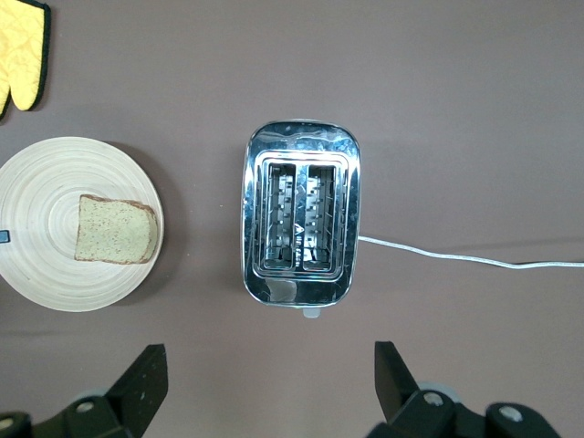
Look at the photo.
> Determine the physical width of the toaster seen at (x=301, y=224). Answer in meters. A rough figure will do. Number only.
0.15
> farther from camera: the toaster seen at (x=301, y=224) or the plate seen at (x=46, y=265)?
plate
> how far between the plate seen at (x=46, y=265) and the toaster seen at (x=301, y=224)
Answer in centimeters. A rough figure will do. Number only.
51
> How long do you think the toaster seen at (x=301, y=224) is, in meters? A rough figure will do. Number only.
0.25
